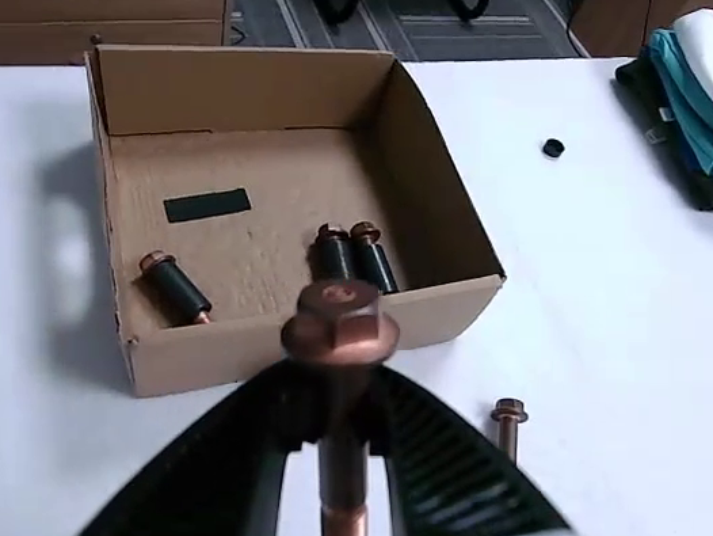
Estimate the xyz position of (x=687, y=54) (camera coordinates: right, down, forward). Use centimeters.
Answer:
(27.4, -17.6, 50.5)

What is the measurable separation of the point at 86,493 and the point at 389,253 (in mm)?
211

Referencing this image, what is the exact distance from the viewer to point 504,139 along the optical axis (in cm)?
48.3

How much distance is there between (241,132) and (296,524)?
25.4cm

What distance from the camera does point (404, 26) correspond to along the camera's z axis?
1.687 metres

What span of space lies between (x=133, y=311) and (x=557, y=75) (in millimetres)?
420

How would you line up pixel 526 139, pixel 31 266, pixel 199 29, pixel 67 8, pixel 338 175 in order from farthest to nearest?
pixel 199 29 > pixel 67 8 > pixel 526 139 > pixel 338 175 > pixel 31 266

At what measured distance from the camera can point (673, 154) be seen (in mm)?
517

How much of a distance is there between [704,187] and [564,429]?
259 mm

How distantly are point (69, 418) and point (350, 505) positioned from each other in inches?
8.29

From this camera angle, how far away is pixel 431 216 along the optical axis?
0.386 meters

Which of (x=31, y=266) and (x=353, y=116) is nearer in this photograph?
(x=31, y=266)

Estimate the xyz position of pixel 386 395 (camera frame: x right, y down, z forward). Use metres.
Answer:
(0.006, 0.025, 0.118)

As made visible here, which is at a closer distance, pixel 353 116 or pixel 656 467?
pixel 656 467

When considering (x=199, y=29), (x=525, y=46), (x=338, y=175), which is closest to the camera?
(x=338, y=175)

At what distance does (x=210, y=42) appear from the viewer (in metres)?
1.246

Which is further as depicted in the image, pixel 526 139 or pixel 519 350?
pixel 526 139

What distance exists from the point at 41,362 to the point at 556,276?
31.3 cm

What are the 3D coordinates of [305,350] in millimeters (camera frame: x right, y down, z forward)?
(-10, 16, 117)

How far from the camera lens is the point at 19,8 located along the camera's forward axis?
1.089 metres

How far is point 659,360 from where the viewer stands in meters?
0.390

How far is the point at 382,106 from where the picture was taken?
1.415 feet

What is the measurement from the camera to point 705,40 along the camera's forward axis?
0.502 metres
